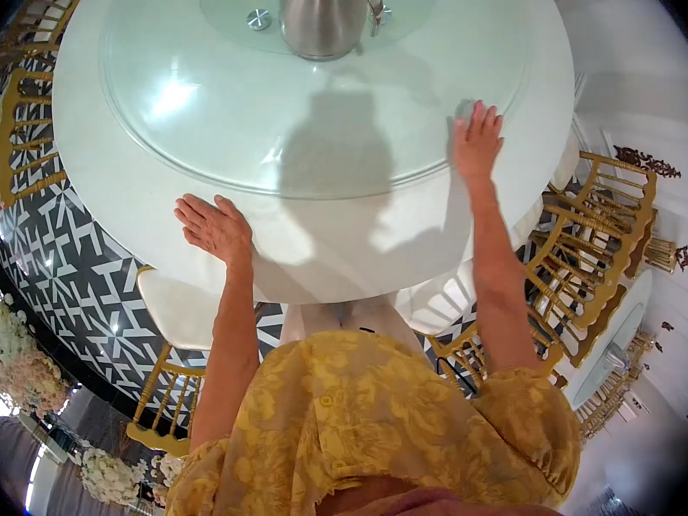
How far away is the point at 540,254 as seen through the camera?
0.88 meters

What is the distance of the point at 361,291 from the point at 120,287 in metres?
1.57

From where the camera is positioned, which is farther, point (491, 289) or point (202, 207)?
point (202, 207)

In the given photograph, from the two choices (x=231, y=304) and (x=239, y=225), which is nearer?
(x=231, y=304)

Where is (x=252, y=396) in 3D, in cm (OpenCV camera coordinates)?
(-9.8, 15.0, 24.4)

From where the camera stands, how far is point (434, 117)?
1.475 ft

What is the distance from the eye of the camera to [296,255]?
1.707 feet

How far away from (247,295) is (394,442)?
0.32 meters

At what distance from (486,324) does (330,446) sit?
0.879 ft

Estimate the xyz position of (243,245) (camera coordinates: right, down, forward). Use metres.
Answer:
(-0.183, -0.022, 0.456)

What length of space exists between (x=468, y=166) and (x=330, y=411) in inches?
17.46

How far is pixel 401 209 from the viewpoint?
0.51m

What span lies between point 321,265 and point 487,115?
46.5 centimetres

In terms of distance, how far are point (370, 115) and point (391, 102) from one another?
50 mm

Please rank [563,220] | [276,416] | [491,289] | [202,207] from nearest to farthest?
[276,416] < [491,289] < [202,207] < [563,220]

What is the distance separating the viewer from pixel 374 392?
0.26 meters

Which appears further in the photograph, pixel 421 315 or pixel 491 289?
pixel 421 315

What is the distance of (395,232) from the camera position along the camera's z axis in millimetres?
526

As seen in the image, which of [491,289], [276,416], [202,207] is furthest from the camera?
[202,207]

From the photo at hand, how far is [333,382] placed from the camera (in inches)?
10.60

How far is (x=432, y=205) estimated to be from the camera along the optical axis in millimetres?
511

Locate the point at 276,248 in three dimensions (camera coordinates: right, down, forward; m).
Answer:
(-0.132, -0.019, 0.505)

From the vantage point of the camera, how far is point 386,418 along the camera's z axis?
0.761 feet
